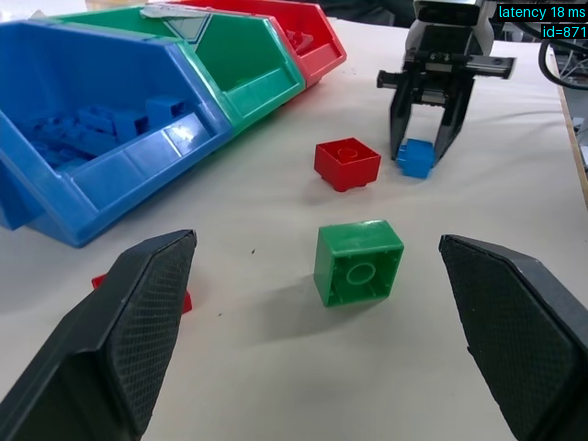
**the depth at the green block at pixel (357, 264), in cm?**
15.4

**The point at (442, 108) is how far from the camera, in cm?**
36.6

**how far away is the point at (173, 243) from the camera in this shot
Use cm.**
8.5

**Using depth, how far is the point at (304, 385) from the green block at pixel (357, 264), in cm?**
5.3

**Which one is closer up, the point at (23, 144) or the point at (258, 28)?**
point at (23, 144)

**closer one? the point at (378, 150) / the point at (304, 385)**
point at (304, 385)

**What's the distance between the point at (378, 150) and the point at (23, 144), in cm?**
23.1

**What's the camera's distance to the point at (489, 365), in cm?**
7.9

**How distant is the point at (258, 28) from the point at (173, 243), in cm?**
29.2

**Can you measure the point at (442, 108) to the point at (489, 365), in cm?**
34.1

